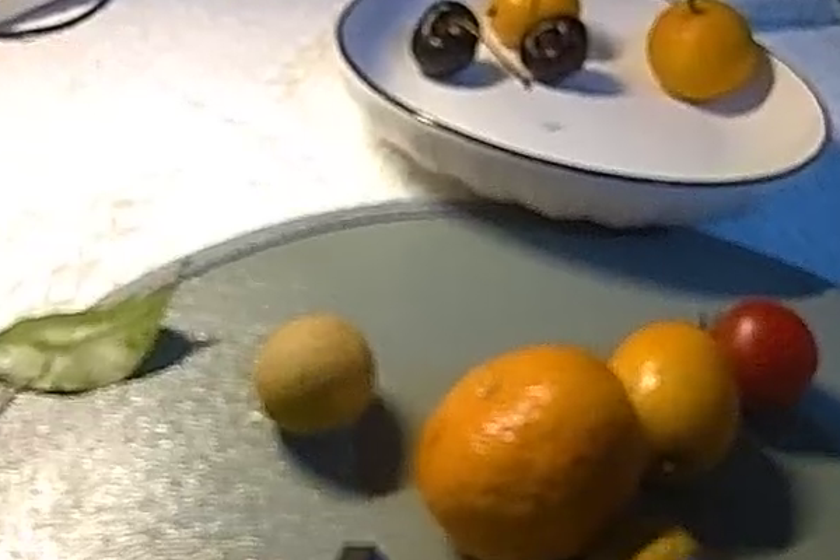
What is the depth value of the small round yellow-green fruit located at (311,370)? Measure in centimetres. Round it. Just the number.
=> 17
